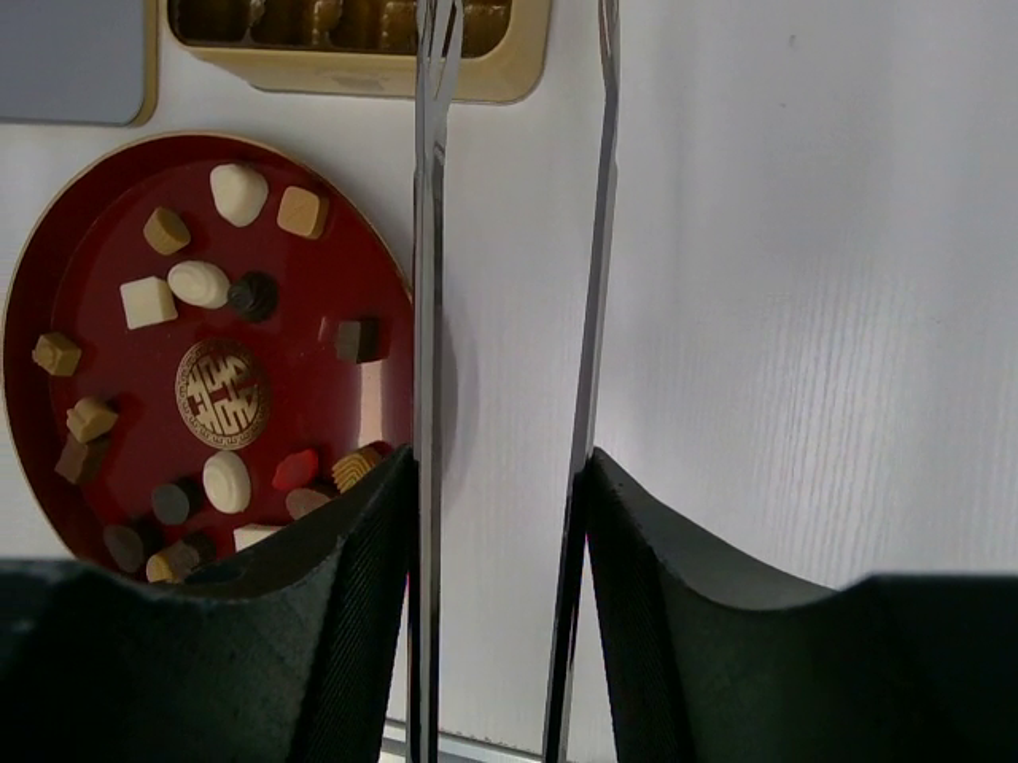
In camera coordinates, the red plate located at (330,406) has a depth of 36.4 centimetres.
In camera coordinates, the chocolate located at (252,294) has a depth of 35.0 centimetres.
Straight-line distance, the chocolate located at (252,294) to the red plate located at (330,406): 7.6 centimetres.
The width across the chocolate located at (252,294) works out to 2.7 centimetres.
